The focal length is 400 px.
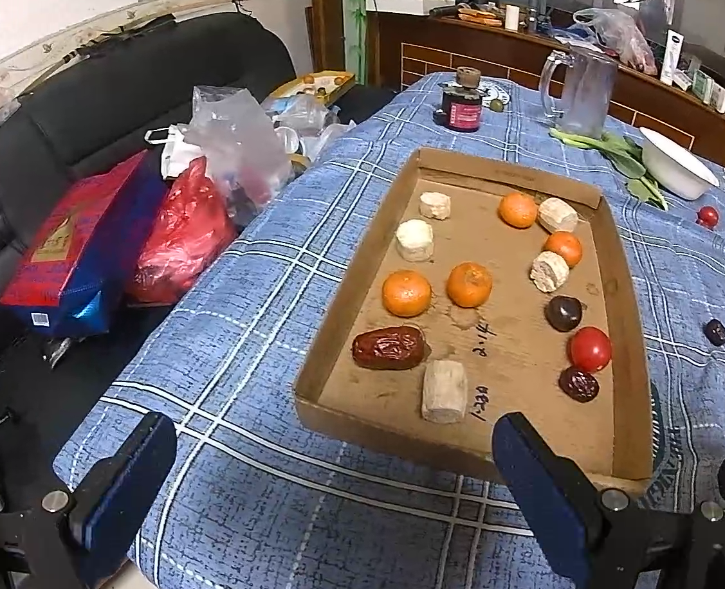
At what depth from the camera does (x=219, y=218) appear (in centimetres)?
70.2

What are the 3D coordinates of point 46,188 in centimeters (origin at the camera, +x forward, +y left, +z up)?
(68.3, 73.4, 25.5)

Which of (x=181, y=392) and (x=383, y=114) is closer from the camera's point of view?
(x=181, y=392)

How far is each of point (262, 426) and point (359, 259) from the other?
0.130 m

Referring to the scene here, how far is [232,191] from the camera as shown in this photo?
2.521 feet

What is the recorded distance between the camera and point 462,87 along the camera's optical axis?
1.575 ft

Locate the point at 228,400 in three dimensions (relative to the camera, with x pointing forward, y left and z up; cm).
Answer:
(21.6, 7.8, -6.3)

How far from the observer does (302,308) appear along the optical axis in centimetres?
27.8

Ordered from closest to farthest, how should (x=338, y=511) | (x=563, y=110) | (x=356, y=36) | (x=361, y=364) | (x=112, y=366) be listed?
(x=338, y=511) → (x=361, y=364) → (x=563, y=110) → (x=112, y=366) → (x=356, y=36)

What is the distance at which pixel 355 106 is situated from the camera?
1.152 meters

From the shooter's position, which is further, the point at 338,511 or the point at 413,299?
the point at 413,299

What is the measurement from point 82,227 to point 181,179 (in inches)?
8.14

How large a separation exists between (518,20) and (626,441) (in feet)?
3.928

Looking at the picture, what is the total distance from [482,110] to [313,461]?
58.8 centimetres

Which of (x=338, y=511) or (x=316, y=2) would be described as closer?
(x=338, y=511)

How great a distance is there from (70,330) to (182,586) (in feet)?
1.878

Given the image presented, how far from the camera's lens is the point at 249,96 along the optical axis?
797 millimetres

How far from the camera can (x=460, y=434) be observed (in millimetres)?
214

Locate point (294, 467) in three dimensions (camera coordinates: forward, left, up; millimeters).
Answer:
(196, 35, -93)

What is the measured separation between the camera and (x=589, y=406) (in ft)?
0.730

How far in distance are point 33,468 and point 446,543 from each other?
69.5cm

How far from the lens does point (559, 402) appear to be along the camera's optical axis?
0.225 meters

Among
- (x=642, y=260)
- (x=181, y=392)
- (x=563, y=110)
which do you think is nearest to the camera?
(x=181, y=392)
